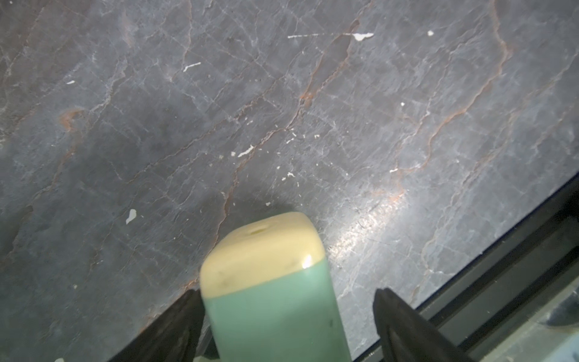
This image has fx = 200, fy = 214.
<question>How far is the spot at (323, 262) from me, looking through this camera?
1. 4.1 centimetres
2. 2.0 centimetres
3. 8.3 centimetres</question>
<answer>3</answer>
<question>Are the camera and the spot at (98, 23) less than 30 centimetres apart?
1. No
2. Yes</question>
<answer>2</answer>
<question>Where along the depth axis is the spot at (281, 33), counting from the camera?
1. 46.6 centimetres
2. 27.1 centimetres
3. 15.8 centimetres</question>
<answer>3</answer>
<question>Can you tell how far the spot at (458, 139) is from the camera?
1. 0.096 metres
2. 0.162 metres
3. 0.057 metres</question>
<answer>2</answer>
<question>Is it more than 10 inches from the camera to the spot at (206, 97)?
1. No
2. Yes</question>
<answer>1</answer>
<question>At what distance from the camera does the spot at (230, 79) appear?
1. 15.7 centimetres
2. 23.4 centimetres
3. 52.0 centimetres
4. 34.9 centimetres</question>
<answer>1</answer>
